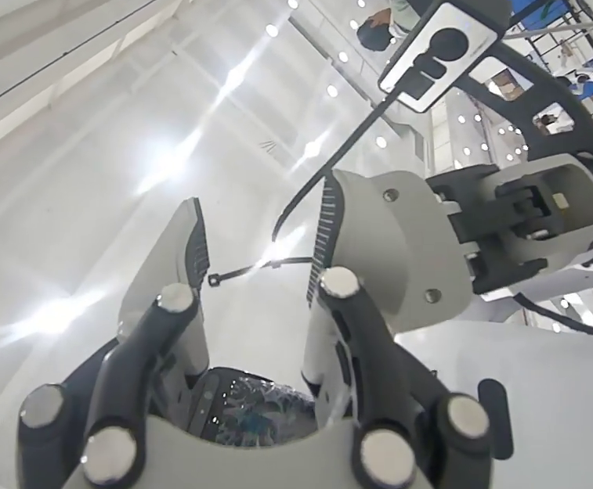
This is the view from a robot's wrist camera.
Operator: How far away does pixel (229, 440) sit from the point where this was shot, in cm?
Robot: I'd estimate 50.5 centimetres.
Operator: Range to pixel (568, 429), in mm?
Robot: Roughly 345 millimetres.
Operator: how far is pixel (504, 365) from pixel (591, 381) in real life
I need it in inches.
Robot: They're about 2.7 inches apart.
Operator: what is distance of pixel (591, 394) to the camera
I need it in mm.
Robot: It's about 358 millimetres away.
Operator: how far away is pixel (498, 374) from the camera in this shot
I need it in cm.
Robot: Depth: 38.9 centimetres.
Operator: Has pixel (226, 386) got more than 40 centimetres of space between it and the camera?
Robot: Yes
